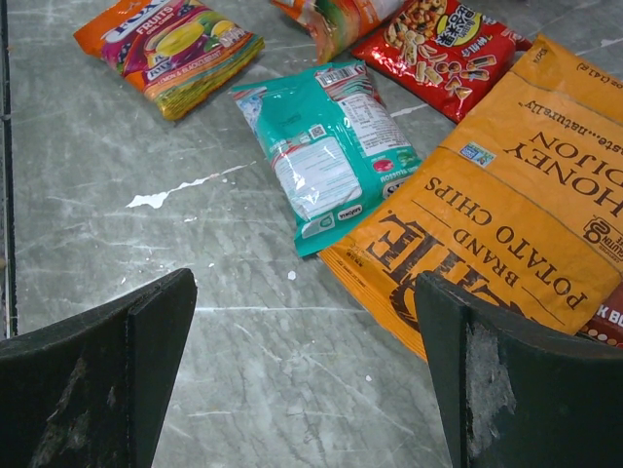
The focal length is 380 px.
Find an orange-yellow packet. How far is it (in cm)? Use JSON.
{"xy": [511, 212], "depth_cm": 27.8}
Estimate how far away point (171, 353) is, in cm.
12.3
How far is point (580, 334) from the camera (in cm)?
27.0
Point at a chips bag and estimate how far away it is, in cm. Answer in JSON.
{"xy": [176, 49], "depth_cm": 38.0}
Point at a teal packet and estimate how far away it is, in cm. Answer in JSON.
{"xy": [338, 153], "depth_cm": 31.8}
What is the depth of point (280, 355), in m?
0.288
